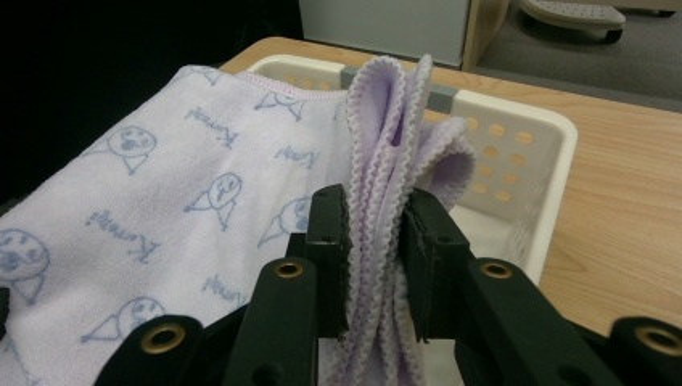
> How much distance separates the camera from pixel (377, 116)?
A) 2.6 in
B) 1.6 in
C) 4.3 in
C)
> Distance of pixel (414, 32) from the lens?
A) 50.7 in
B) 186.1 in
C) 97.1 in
A)
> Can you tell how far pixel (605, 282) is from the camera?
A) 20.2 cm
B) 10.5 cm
A)
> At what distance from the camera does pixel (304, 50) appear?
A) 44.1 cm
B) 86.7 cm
A)
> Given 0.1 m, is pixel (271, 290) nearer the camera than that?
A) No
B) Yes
B)
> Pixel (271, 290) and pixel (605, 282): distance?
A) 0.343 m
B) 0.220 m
B)
